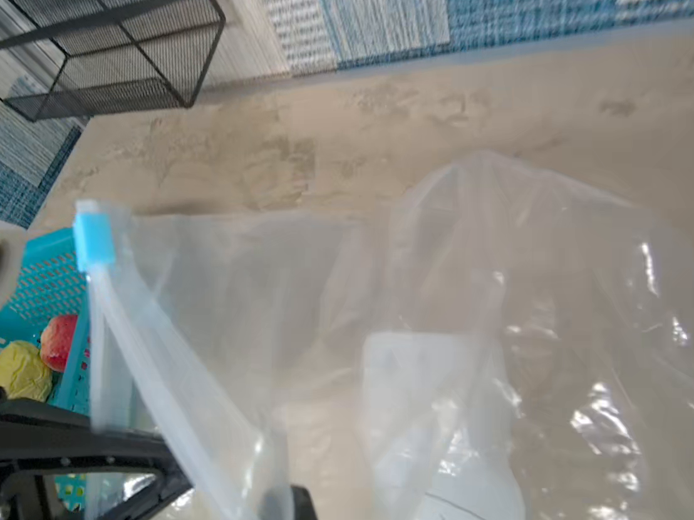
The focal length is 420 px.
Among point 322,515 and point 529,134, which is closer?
point 322,515

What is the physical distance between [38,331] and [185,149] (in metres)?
0.28

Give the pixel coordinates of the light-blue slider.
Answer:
(93, 243)

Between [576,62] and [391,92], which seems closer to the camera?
[576,62]

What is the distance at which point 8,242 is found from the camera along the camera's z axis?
13.1 cm

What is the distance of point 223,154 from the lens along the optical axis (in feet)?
1.68

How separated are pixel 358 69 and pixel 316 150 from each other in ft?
0.39

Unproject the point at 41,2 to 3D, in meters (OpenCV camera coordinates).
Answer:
(-0.416, -0.329, 0.533)

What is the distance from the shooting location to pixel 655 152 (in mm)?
347

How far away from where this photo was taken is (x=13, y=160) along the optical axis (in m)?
0.63

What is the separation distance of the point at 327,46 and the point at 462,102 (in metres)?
0.19

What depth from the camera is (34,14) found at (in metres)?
0.55

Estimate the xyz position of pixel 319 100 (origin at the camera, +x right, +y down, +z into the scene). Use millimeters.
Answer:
(-36, -171, 497)

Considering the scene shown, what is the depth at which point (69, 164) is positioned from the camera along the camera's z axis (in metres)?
0.64

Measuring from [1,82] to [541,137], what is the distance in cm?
76.4

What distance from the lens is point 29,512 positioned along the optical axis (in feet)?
0.42

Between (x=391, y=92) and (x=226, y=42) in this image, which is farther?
(x=226, y=42)

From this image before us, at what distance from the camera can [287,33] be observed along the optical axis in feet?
1.69
